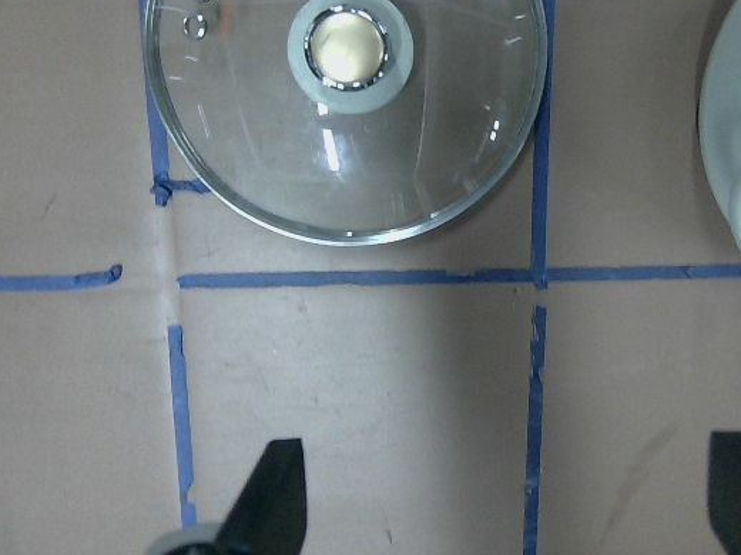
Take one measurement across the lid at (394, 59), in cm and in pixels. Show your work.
True size ≈ 24.2 cm
Edges: (144, 59), (545, 59)
Size in the image = 545 - 144 = 401 px
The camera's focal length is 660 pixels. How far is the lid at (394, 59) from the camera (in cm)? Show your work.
Depth = focal length · true size / size in the image = 660 · 24.2 / 401 = 39.8 cm
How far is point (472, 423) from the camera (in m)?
0.46
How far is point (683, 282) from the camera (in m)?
0.45
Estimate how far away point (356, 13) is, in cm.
35.0
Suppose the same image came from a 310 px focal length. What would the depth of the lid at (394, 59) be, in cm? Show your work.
Depth = focal length · true size / size in the image = 310 · 24.2 / 401 = 18.7 cm
